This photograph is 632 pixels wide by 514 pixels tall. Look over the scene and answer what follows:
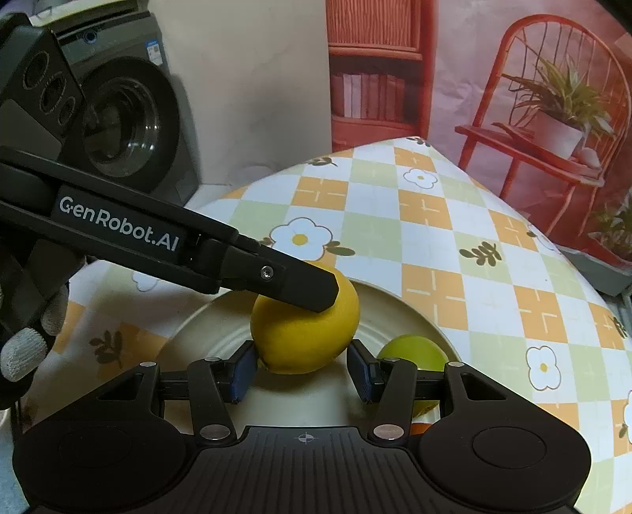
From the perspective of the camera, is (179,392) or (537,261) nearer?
(179,392)

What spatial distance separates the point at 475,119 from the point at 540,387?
55.9cm

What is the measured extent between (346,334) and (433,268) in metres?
0.144

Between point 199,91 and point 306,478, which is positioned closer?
point 306,478

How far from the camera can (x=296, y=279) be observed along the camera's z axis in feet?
0.381

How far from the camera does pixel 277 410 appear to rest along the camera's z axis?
0.165 metres

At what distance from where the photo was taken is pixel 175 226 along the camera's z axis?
0.071 metres

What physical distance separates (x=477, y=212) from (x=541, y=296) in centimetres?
11.9

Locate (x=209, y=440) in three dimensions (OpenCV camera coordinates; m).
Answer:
(-0.021, 0.036, 0.056)

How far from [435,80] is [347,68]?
180mm

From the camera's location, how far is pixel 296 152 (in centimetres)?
98.9

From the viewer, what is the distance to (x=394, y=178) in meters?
0.319

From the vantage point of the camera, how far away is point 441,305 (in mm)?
211

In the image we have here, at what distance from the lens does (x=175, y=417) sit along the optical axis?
5.42 inches

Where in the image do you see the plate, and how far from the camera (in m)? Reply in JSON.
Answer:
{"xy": [395, 312], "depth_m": 0.183}

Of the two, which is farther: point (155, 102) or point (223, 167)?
point (223, 167)

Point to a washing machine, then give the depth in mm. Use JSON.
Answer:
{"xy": [126, 118], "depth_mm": 788}

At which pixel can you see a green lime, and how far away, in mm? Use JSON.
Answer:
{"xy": [411, 351], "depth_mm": 143}

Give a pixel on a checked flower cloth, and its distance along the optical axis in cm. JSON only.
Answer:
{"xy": [454, 245], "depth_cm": 25.0}

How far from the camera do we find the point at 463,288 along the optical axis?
0.720ft

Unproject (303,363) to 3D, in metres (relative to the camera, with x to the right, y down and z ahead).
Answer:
(0.000, 0.038, 0.126)
